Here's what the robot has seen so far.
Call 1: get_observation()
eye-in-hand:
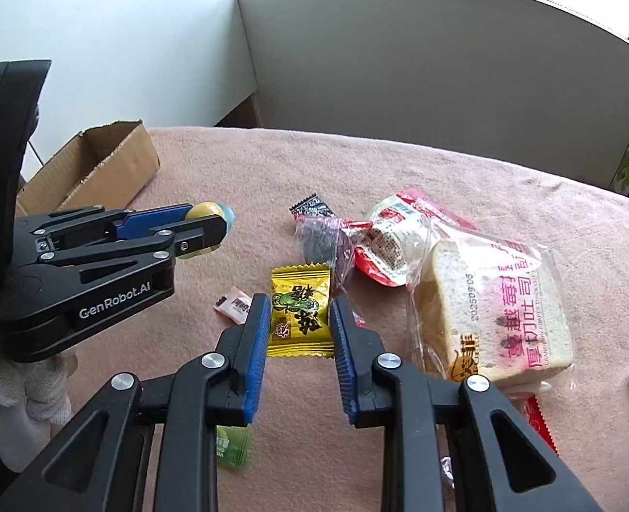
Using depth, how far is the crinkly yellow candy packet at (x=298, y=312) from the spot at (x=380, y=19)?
I'd say 68.8 centimeters.
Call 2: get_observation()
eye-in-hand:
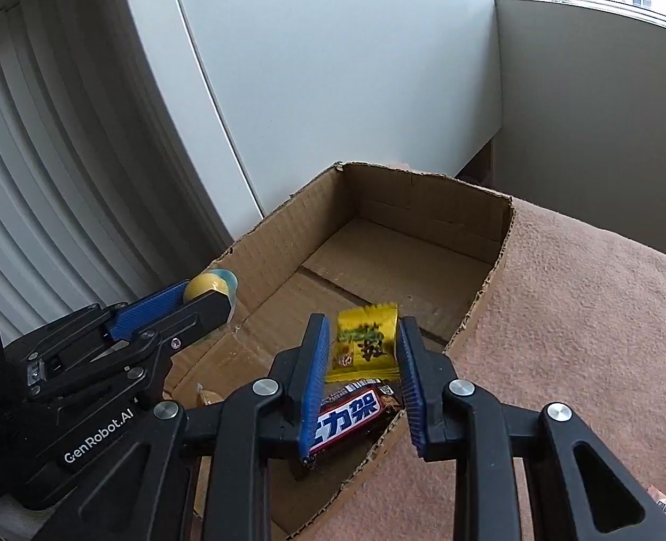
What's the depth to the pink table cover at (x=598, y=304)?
It's 18.8 centimeters away.
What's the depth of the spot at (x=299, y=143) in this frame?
Roughly 30.2 centimeters from the viewpoint.
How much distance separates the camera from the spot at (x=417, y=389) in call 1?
I'd estimate 7.1 centimeters.
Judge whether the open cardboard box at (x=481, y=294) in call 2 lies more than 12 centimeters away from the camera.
yes
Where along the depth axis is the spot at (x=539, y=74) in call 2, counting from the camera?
The spot at (x=539, y=74) in call 2 sits about 48.9 centimeters away.
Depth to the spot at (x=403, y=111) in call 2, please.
The depth is 39.4 centimeters.
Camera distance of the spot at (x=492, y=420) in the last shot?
Looks like 6.5 centimeters.
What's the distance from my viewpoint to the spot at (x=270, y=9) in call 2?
21.2 centimeters.
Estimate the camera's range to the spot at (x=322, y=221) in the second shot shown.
The depth is 29.4 centimeters.
